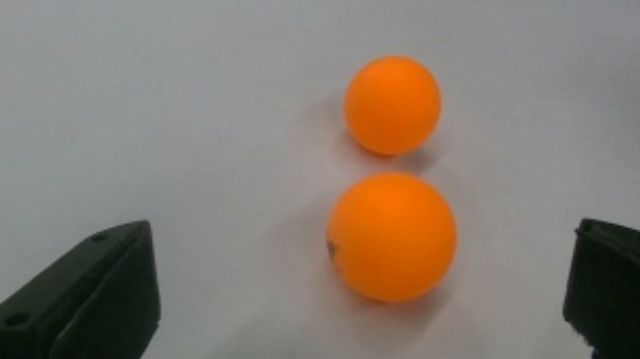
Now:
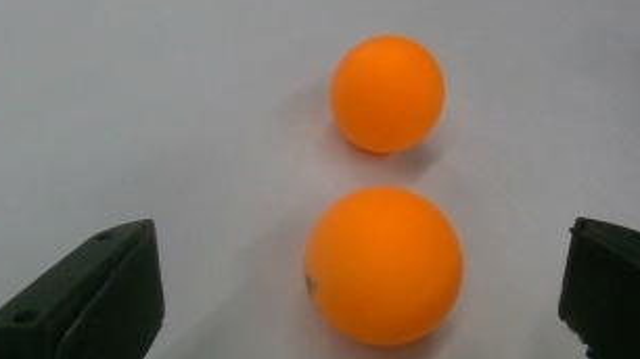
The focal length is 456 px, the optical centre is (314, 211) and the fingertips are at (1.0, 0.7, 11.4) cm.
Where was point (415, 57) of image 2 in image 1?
[417, 75]
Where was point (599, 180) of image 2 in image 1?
[576, 183]
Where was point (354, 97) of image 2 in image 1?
[365, 107]
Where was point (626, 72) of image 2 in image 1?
[600, 94]
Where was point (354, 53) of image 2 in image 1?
[364, 70]
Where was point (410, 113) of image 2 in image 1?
[413, 122]
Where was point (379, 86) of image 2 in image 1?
[387, 97]
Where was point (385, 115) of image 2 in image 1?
[392, 121]
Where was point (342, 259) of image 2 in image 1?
[361, 225]
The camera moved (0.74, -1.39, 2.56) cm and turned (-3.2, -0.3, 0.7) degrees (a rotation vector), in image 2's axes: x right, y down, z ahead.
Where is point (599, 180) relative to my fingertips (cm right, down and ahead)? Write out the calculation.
Same point in image 1: (576, 183)
Lens distortion: small
Corrected for the turn = (576, 183) rotated by (3.2, 0.3, -0.7) degrees = (580, 154)
Shift in y = 154 - 180 = -26 px
Pixels from centre = 154 - 211 = -57 px
Depth = (focal length * move down - pixels from centre * move ahead) / shift = (456 * (-1.39) - (-57) * 2.56) / (-26) = (-633.84 - (-145.92)) / (-26) = -487.92 / (-26) = 18.8 cm
Right of the camera ~ 11.9 cm
Down from the camera ~ -1.3 cm
From the fingertips = (right, down, depth) - fingertips = (11.9, -1.3, 18.8) - (1.0, 0.7, 11.4) = (10.9, -2.0, 7.4) cm
Would the fingertips close on that exact spot? no
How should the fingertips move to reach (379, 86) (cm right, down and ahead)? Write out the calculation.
Same point in image 1: (387, 97)
Lens distortion: small
Corrected for the turn = (387, 97) rotated by (3.2, 0.3, -0.7) degrees = (389, 68)
Shift in y = 68 - 86 = -18 px
Pixels from centre = 68 - 211 = -143 px
Depth = (focal length * move down - pixels from centre * move ahead) / shift = (456 * (-1.39) - (-143) * 2.56) / (-18) = (-633.84 - (-366.08)) / (-18) = -267.76 / (-18) = 14.9 cm
Right of the camera = (x - centre x) * depth / focal length = (379 - 314) * 14.9 / 456 = 2.1 cm
Down from the camera = (y - centre y) * depth / focal length = (86 - 211) * 14.9 / 456 = -4.1 cm
From the fingertips = (right, down, depth) - fingertips = (2.1, -4.1, 14.9) - (1.0, 0.7, 11.4) = (1.1, -4.8, 3.5) cm
Would the fingertips close on that exact spot? no
